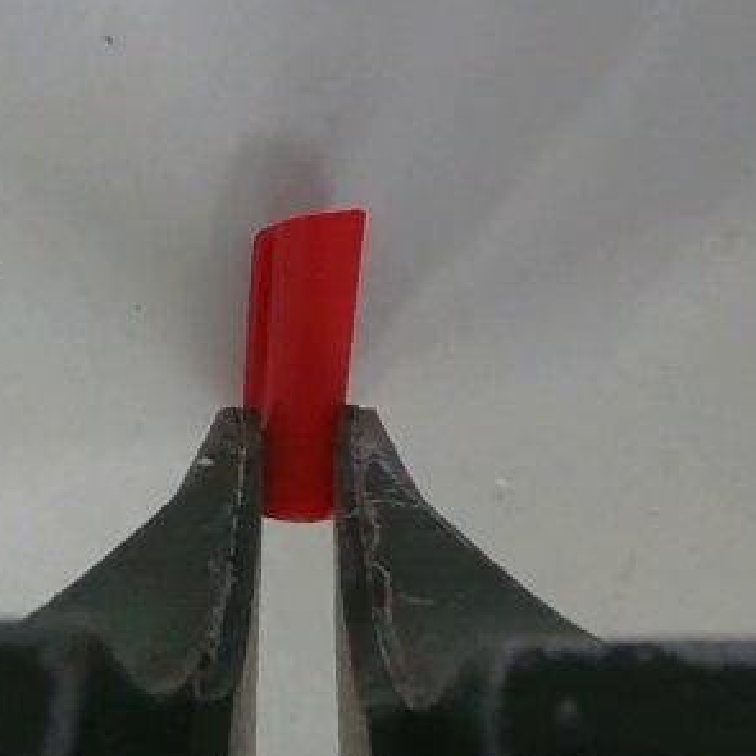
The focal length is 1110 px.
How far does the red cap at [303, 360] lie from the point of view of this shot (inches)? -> The z-distance from the camera to the red cap at [303, 360] is 5.7 in.
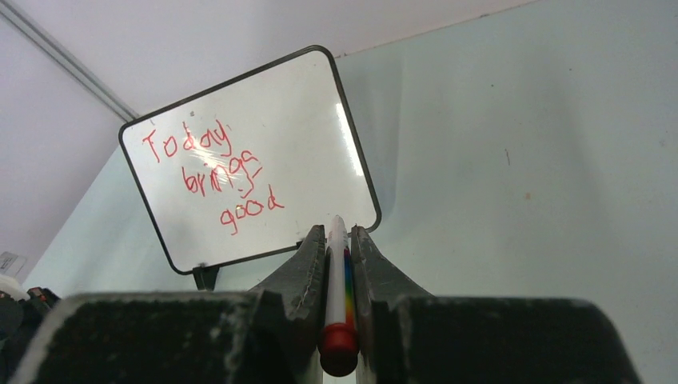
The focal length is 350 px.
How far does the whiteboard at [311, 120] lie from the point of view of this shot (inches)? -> The z-distance from the camera to the whiteboard at [311, 120] is 14.7 in.
